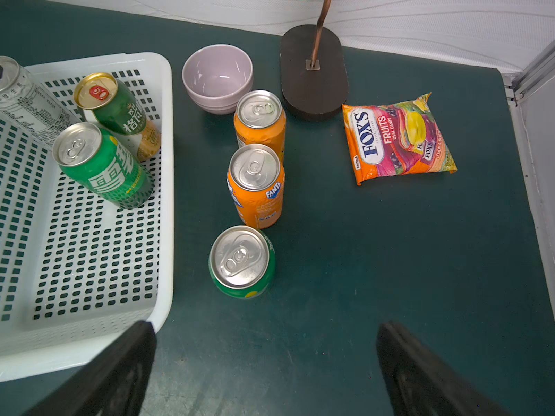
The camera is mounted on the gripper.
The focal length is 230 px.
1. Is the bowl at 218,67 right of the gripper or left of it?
The answer is left.
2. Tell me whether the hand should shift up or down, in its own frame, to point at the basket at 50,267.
In the tool frame, pointing straight at the basket at 50,267 requires the gripper to move down.
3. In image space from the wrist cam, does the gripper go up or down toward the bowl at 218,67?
Move up in the image.
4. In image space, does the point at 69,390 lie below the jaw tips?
Yes.
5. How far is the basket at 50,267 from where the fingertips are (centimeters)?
Around 38.0 centimetres to the basket at 50,267.
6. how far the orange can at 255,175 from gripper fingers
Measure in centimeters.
18.2 centimetres from the fingertips.
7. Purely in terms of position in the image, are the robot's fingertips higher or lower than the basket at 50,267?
The robot's fingertips are lower in the image.
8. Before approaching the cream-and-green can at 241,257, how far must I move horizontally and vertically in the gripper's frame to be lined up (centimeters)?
Shift 1.9 centimetres to the left and 5.6 centimetres down.
